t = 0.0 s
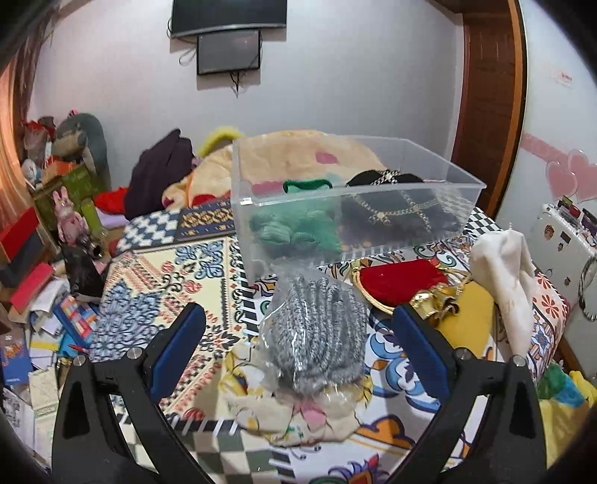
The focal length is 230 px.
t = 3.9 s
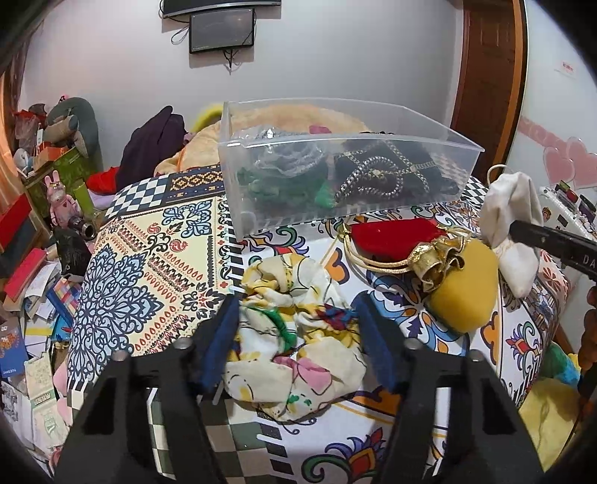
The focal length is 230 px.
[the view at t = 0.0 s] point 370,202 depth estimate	6.3 inches
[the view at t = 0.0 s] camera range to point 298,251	6.9 inches
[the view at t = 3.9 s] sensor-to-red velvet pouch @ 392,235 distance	6.6 inches
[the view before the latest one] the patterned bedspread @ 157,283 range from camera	7.0 inches
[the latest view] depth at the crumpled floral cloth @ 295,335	4.1 inches
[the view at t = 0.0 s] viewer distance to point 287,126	57.9 inches
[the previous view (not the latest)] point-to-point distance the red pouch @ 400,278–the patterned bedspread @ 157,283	8.4 inches
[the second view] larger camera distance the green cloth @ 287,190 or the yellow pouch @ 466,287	the green cloth
